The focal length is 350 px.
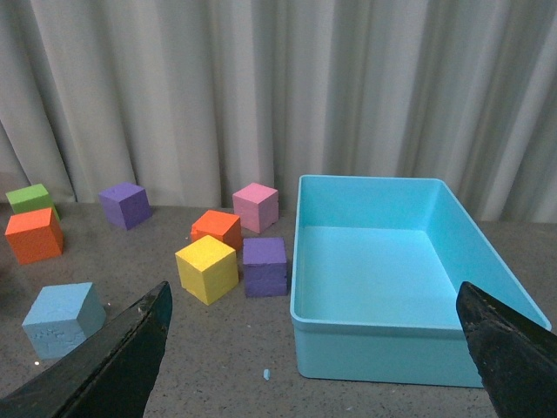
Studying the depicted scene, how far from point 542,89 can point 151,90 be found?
66.3 centimetres

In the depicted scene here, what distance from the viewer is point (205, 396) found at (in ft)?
1.192

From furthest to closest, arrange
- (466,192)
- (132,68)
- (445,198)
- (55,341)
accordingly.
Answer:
(466,192)
(132,68)
(445,198)
(55,341)

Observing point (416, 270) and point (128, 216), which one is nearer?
point (416, 270)

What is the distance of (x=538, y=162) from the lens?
647 mm

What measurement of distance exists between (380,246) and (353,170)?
0.189m

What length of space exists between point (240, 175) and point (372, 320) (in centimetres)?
38.4

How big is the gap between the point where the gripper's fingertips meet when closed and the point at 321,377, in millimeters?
317

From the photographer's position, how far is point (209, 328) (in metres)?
0.441

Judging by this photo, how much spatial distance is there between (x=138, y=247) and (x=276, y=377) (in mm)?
345

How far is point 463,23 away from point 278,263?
49.5 cm

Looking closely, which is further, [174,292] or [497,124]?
[497,124]

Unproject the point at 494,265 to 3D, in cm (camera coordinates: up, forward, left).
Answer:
(-6.0, 39.8, -25.0)

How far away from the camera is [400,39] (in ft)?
1.866

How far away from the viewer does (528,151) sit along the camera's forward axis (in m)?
0.638

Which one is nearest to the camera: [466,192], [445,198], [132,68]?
[445,198]

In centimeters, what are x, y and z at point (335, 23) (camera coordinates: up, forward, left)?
(30.5, 55.2, -9.1)

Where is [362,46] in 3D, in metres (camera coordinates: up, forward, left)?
(0.289, 0.596, -0.145)

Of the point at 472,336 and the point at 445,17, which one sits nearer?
the point at 472,336

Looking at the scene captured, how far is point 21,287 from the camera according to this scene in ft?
1.692

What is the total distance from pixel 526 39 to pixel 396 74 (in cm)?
20.6

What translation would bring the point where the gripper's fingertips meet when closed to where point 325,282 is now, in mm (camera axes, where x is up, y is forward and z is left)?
(-80, 411, -60)

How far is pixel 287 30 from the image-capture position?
0.585m

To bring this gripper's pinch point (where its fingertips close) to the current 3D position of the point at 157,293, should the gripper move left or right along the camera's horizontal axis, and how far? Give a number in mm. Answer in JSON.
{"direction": "left", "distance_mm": 40}

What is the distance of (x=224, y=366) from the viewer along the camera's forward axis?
395mm

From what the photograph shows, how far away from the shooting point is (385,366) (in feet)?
1.153

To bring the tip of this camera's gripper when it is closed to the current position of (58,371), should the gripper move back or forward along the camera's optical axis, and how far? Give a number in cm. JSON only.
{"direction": "back", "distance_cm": 3.5}
